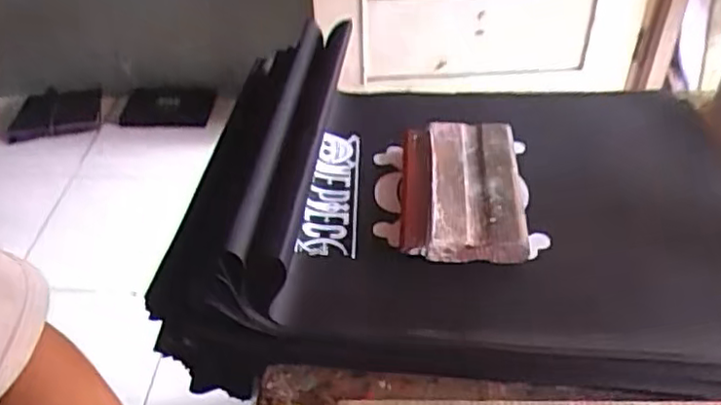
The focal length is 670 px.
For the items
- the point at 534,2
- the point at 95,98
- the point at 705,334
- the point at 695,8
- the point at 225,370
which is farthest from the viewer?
the point at 95,98

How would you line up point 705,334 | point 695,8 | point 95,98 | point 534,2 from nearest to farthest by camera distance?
1. point 705,334
2. point 534,2
3. point 695,8
4. point 95,98

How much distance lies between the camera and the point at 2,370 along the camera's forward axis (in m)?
0.39

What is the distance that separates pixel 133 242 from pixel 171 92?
487 millimetres

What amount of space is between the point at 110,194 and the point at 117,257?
0.596 ft

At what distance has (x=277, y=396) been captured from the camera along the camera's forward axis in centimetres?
55.0

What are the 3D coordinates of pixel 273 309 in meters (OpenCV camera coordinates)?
(-0.072, 0.088, 0.553)

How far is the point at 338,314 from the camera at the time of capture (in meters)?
0.54

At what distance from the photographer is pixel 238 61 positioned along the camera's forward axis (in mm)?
1449

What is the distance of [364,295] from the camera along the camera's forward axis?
1.852 feet

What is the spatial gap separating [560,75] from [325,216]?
4.481 feet

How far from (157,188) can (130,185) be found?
0.279 ft

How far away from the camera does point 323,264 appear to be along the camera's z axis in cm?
60.9

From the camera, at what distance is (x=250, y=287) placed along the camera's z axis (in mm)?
513

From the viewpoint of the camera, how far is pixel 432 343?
1.732 ft

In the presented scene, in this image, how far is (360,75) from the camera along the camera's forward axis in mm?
1938

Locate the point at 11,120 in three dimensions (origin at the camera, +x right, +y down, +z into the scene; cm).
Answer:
(-116.1, -27.4, 221.7)

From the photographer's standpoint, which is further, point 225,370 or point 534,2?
point 534,2

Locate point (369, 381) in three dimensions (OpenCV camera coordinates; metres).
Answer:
(0.008, 0.149, 0.556)

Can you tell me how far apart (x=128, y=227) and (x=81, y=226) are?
14.0 cm

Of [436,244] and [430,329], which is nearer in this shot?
[430,329]

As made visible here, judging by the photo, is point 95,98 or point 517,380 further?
point 95,98

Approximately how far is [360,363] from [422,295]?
0.08 m
